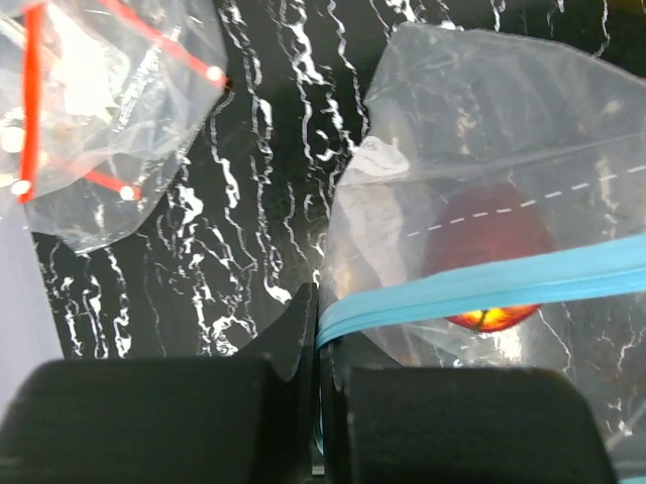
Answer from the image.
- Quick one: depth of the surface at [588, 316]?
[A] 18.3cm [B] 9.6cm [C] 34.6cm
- C
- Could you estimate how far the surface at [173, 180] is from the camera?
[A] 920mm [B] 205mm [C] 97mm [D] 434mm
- D
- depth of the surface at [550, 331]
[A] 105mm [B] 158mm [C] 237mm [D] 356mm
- D
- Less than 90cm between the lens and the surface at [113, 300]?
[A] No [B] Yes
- B
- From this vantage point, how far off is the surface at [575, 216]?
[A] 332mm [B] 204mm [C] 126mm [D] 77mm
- A
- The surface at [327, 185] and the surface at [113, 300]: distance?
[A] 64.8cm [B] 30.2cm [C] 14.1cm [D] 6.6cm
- B
